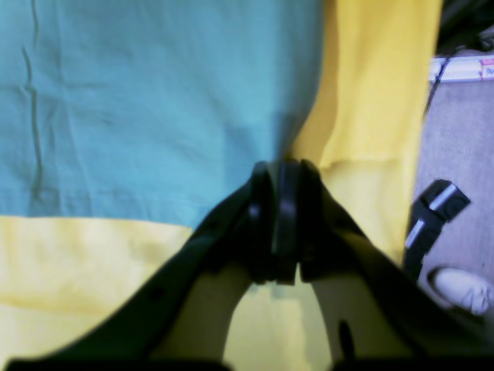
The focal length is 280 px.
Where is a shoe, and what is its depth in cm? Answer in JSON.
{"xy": [458, 286], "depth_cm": 88.9}
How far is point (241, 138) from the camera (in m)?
0.163
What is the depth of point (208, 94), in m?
0.169
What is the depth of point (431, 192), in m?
0.895
